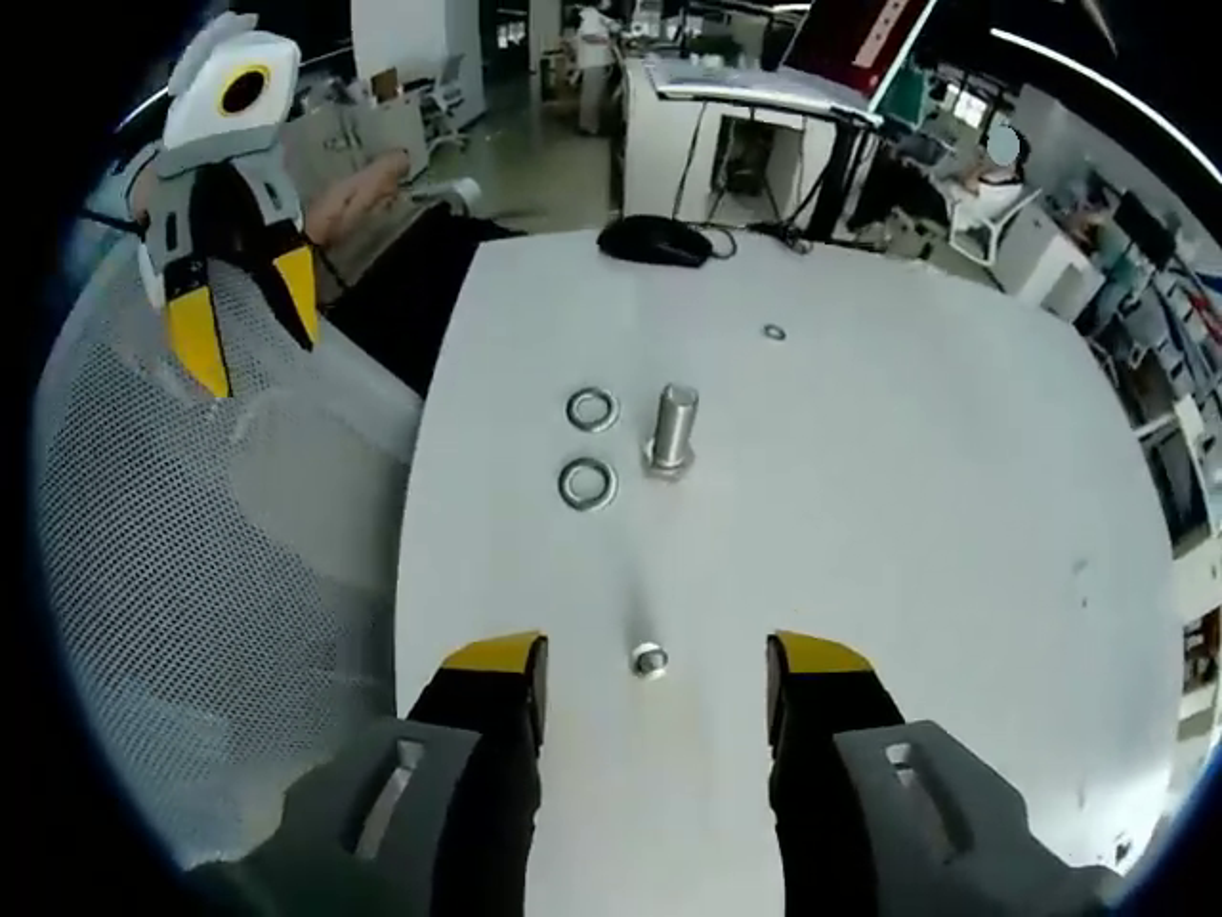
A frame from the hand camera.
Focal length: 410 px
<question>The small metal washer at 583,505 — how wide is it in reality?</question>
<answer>0.035 meters.</answer>
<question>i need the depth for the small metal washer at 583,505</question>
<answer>0.241 meters.</answer>
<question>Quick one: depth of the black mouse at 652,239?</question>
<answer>0.343 meters.</answer>
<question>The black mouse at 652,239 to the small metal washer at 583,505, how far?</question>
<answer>0.261 meters.</answer>
